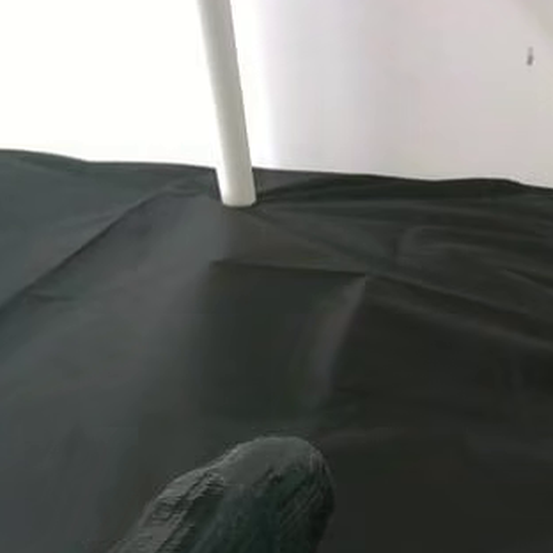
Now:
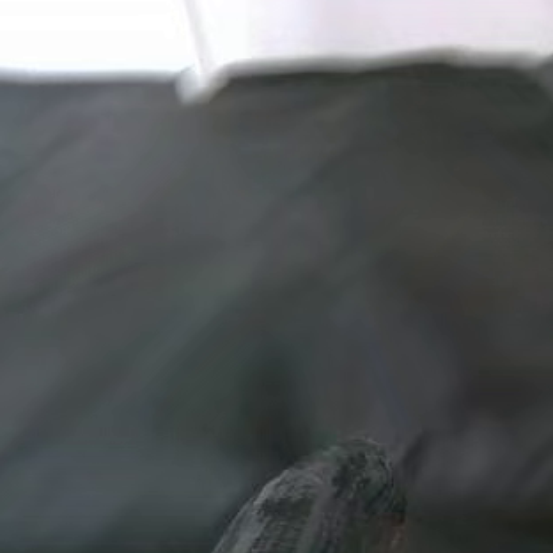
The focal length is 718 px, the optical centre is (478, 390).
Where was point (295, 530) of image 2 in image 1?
on the gripper
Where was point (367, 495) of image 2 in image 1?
on the gripper
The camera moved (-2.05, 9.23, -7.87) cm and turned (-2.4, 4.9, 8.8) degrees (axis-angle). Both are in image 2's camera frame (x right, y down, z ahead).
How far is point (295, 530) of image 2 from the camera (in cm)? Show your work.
Same point in image 1: it moves with the camera, so can't triangulate
Depth by eye ≈ 7.2 cm
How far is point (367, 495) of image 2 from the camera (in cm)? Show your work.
Same point in image 1: it moves with the camera, so can't triangulate
Depth by eye ≈ 8.8 cm
